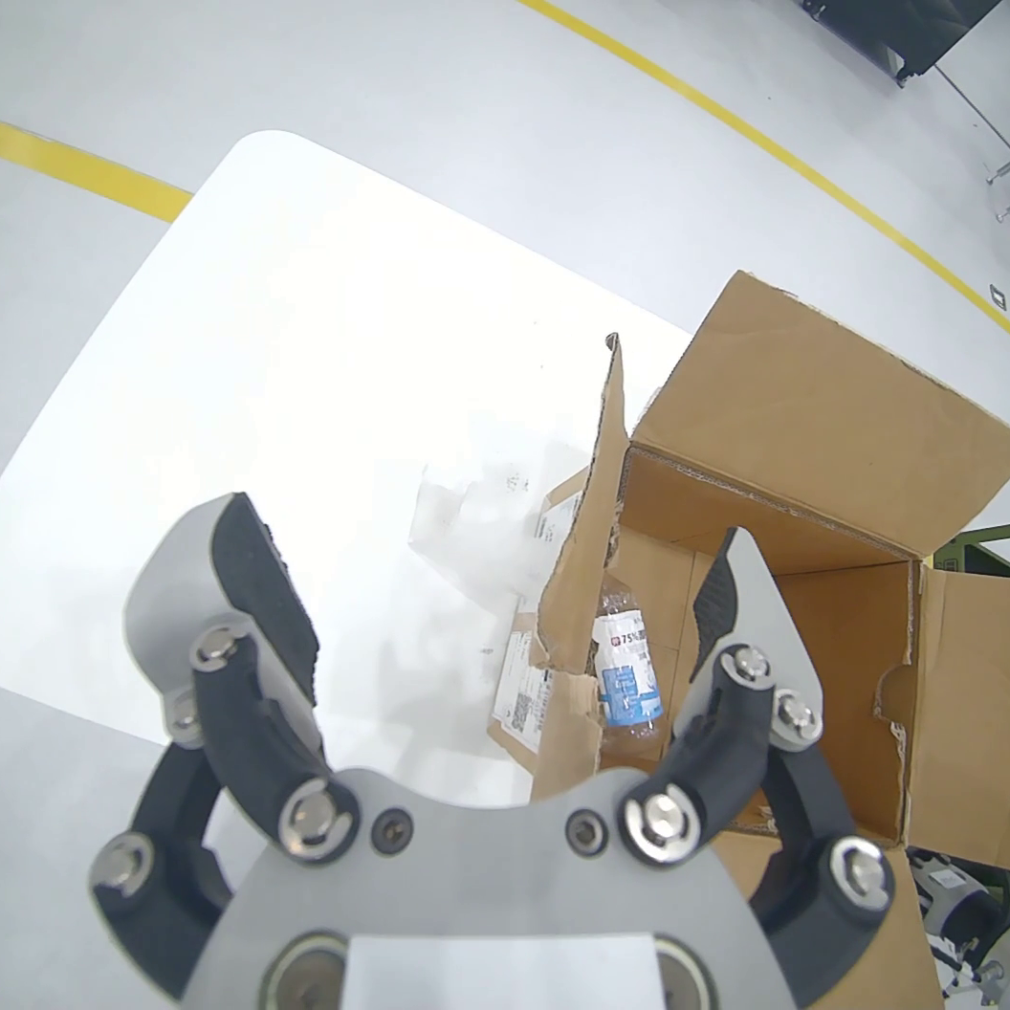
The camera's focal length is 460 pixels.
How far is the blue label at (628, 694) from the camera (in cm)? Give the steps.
Actual span: about 4.9 cm
Endpoints: (622, 666), (635, 724)
Apparent span = sqrt((635 - 622)^2 + (724 - 666)^2) = 59 px
Depth = focal length * actual span / apparent span = 460 * 4.9 / 59 = 38.2 cm
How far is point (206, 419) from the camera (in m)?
0.396
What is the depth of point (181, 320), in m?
0.407
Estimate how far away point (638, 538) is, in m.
0.481
